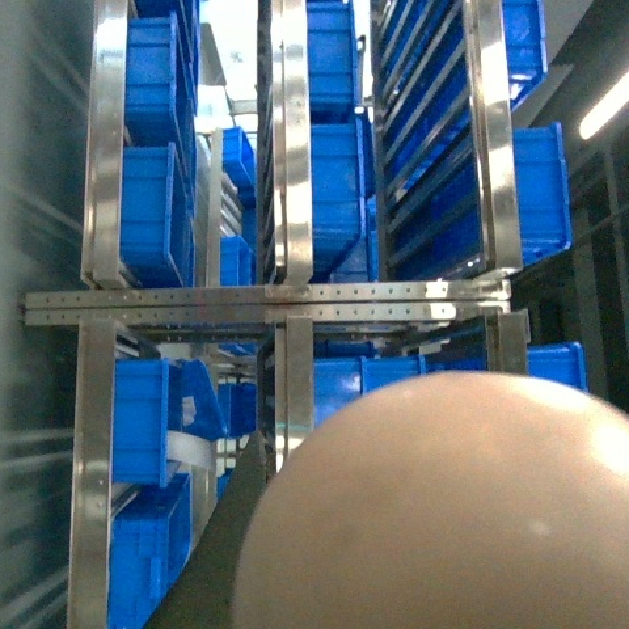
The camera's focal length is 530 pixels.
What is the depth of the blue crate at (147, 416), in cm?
145.6
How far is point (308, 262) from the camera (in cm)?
144.4
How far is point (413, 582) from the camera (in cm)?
6.4
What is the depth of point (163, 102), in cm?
161.8
